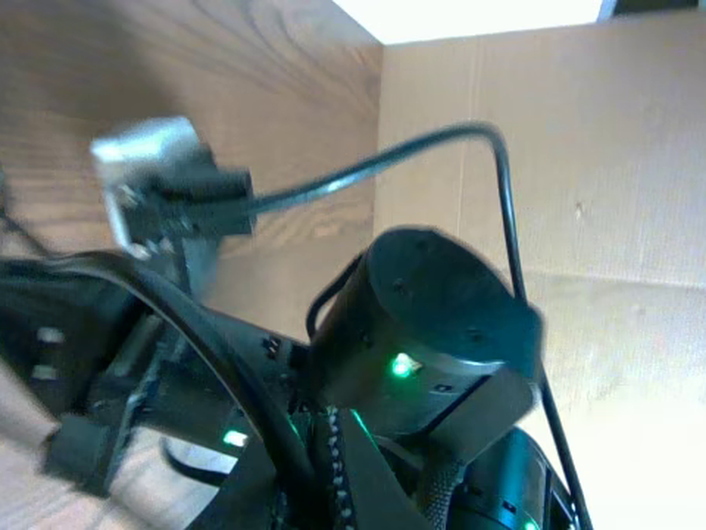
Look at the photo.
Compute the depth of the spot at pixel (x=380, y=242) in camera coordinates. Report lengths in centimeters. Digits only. 16.6
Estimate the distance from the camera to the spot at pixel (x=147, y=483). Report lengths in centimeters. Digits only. 43.8
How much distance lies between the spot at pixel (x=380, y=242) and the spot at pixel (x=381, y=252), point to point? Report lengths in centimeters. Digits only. 0.5
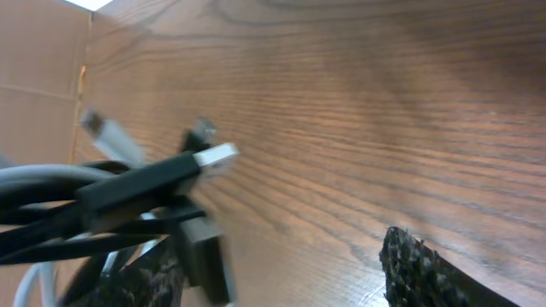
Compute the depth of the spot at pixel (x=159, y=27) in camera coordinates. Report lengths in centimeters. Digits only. 48.8
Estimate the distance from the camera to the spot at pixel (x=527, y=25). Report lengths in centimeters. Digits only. 17.2
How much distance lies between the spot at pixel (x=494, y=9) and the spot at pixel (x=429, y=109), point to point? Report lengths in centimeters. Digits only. 7.0
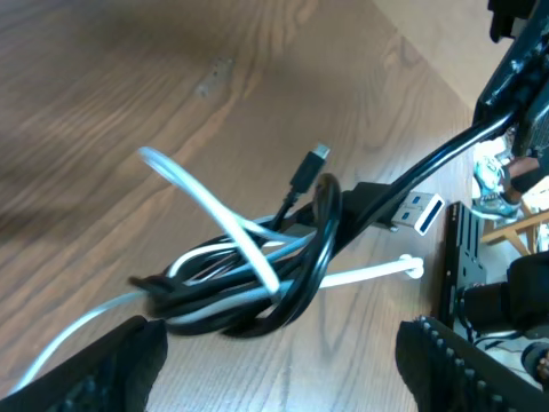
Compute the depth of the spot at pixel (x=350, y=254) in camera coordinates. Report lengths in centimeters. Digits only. 46.2
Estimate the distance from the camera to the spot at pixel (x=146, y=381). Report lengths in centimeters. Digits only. 9.1
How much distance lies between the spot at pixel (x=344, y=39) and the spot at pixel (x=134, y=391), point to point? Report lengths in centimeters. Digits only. 68.5
